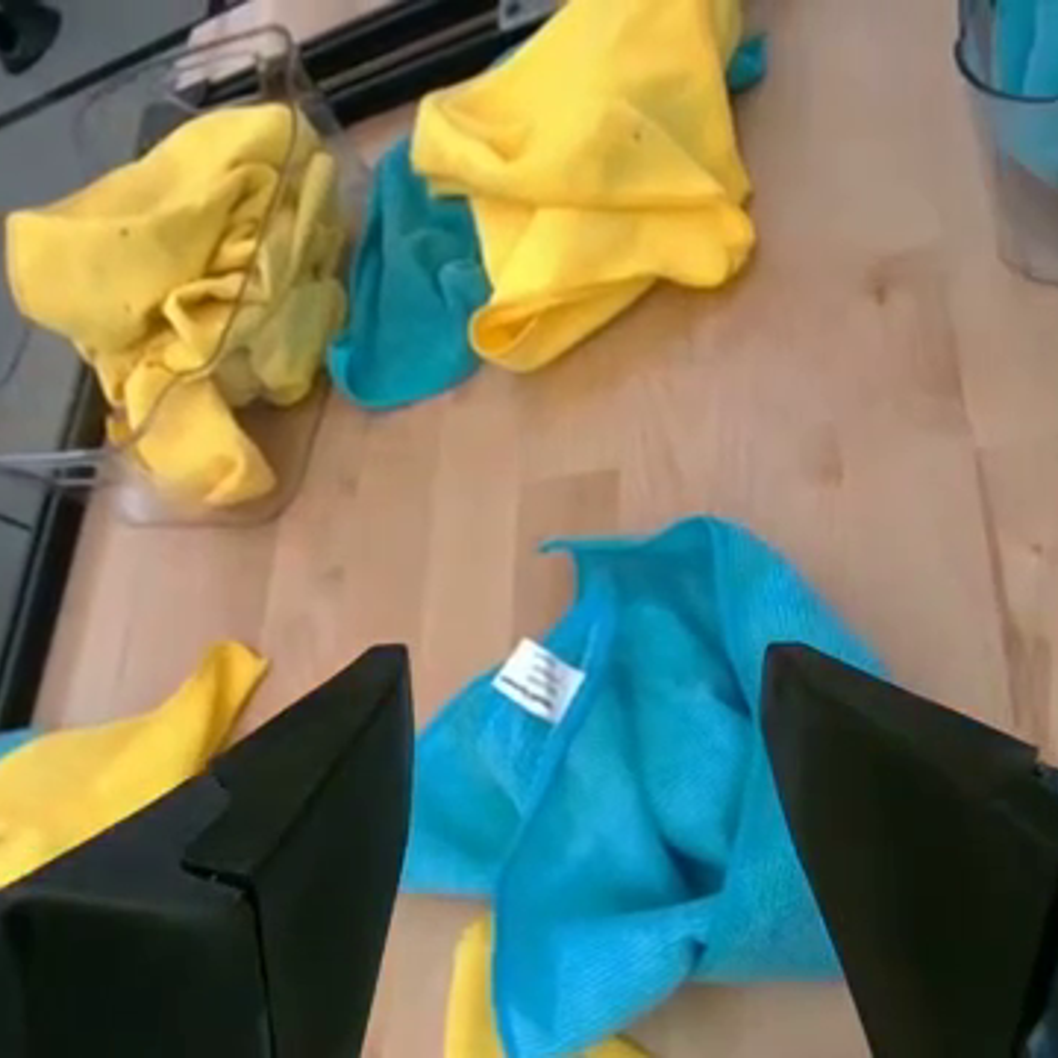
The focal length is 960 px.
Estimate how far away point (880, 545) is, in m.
0.35
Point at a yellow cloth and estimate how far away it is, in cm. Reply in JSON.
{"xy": [83, 777], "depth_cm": 42.9}
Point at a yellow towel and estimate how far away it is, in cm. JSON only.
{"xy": [142, 254], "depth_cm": 46.1}
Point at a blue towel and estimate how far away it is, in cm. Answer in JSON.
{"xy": [598, 818], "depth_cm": 31.1}
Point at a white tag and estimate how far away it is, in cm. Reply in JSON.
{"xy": [539, 680], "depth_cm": 32.2}
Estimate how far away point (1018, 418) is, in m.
0.35
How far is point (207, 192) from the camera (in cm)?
47.1
